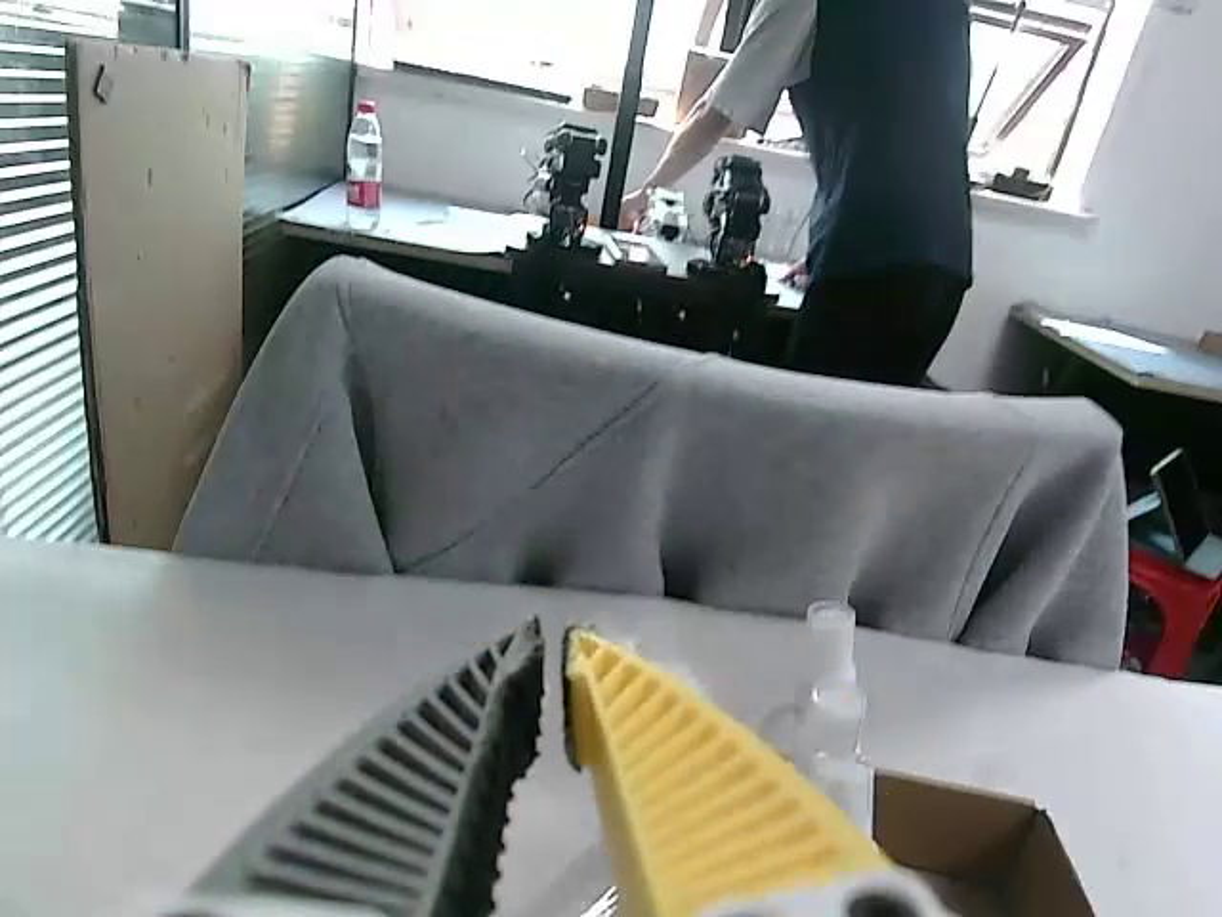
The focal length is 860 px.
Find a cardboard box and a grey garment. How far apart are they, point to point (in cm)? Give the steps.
Cardboard box: pixel (990, 854), depth ≈ 38.7 cm
Grey garment: pixel (426, 430), depth ≈ 50.2 cm
Offset in the image plane ≈ 33.9 cm
Depth offset = 50.2 − 38.7 = 11.5 cm
Straight-line distance = √(offset in the image plane² + depth offset²) = √(33.9² + 11.5²) = 35.8 cm
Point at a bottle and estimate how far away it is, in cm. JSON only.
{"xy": [367, 132], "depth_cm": 150.3}
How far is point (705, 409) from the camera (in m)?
0.498
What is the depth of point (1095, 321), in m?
2.112
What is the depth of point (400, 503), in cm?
52.4
